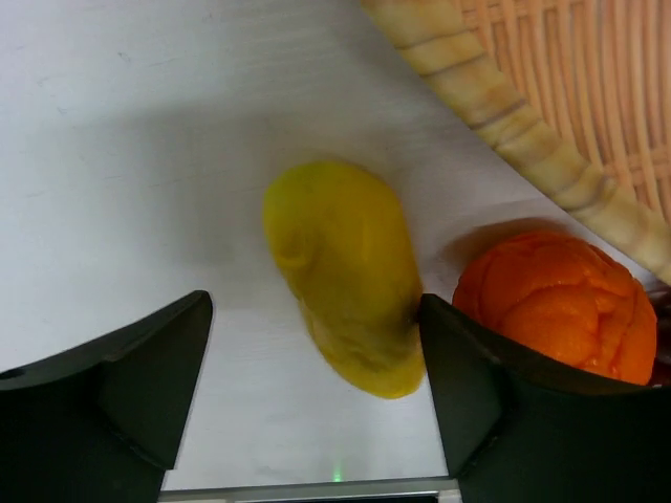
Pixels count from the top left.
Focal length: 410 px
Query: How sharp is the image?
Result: Slightly soft and grainy
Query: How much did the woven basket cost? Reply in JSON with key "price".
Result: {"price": "can't tell from the photo"}
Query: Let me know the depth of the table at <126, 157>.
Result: 0.14 m
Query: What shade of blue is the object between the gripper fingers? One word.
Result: Yellow
